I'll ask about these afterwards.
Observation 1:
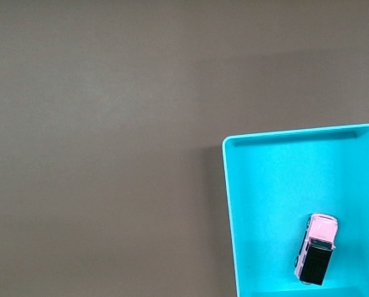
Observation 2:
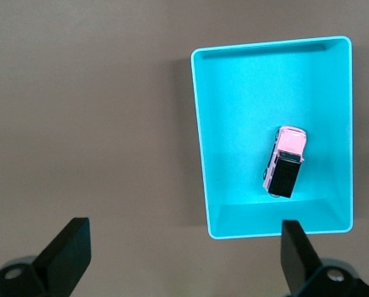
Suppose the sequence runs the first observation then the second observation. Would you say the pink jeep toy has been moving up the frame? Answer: Yes
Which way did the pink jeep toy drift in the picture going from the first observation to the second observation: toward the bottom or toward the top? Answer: Toward the top
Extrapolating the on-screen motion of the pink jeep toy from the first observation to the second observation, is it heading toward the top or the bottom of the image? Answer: The top
